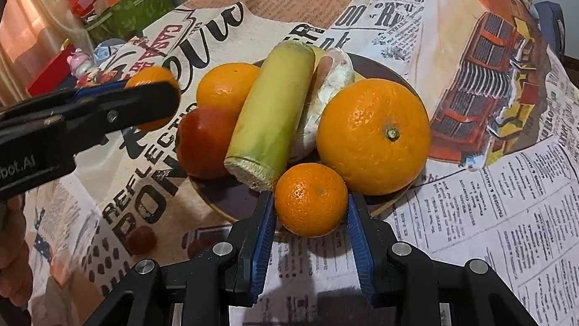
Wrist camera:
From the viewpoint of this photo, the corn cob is 15.1 centimeters away.
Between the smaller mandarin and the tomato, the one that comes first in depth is the smaller mandarin.
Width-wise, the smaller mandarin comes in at 3.3 centimeters.
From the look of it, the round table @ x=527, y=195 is 13.6 centimeters from the camera.
